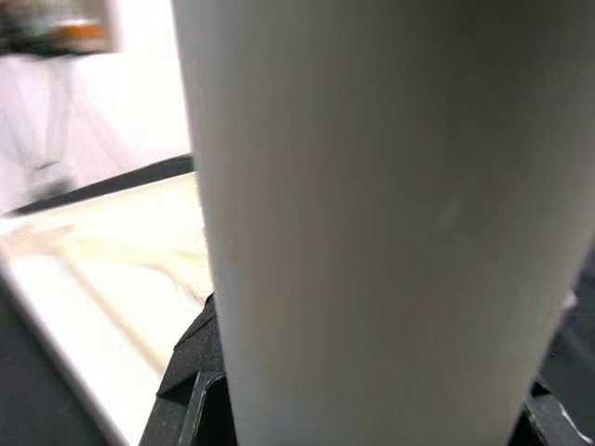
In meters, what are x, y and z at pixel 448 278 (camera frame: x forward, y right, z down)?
(0.043, 0.017, 0.007)

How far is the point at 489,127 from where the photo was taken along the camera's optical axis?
0.037 meters

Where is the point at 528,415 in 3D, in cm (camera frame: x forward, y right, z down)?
(6.2, 3.8, 3.3)

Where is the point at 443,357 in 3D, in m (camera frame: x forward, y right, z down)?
(0.049, 0.019, 0.018)

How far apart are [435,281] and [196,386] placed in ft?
0.143

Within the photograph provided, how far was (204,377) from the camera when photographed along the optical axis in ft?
0.210

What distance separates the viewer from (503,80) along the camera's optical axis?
0.117ft

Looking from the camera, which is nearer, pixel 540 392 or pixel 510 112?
pixel 510 112

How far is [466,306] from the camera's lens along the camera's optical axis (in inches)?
1.78

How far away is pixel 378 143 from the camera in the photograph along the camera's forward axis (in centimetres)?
3.8

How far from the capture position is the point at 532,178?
0.040 meters

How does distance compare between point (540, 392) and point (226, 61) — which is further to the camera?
point (540, 392)

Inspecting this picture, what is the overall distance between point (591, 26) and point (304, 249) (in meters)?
0.036

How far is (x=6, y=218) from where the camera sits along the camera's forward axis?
285 mm

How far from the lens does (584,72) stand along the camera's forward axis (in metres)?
0.036

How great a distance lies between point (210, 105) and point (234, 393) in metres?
0.046

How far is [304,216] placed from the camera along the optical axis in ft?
0.144

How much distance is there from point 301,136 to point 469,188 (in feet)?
0.061

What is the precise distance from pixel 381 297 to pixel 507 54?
28 mm

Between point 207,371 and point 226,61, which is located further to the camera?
point 207,371
